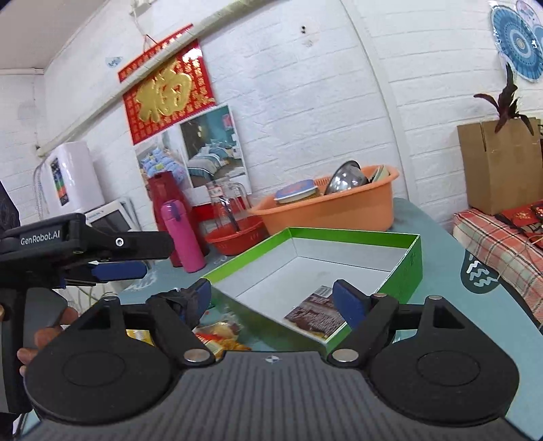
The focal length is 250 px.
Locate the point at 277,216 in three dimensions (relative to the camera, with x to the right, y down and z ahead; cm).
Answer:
(0.7, -0.9, 50.7)

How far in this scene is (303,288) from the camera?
0.401 meters

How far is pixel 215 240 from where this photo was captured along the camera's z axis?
25.34 inches

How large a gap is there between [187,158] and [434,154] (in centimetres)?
76.0

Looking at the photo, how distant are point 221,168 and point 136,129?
15.08 inches

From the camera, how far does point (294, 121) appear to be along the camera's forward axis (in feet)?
2.230

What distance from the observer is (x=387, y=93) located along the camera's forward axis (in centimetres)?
59.1

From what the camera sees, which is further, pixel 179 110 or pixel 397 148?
pixel 179 110

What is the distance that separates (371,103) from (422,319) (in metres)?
0.694

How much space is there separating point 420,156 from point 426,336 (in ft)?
2.369

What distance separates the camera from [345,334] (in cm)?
19.7

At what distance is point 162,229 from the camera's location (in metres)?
0.730

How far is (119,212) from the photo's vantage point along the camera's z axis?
84.4cm

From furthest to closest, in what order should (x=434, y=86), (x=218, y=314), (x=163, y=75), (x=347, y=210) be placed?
1. (x=163, y=75)
2. (x=434, y=86)
3. (x=347, y=210)
4. (x=218, y=314)

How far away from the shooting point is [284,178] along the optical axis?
73.8 centimetres

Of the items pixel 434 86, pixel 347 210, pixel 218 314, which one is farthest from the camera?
pixel 434 86

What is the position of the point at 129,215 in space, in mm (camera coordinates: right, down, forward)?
(-566, -21, 875)

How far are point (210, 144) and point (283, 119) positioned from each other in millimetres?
230

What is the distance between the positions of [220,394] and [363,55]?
782mm

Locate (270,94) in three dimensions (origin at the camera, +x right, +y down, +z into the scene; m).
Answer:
(-0.010, -0.366, 0.668)

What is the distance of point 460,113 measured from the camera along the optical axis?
1.817ft

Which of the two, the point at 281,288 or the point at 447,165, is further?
the point at 447,165

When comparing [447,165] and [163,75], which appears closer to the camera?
[447,165]
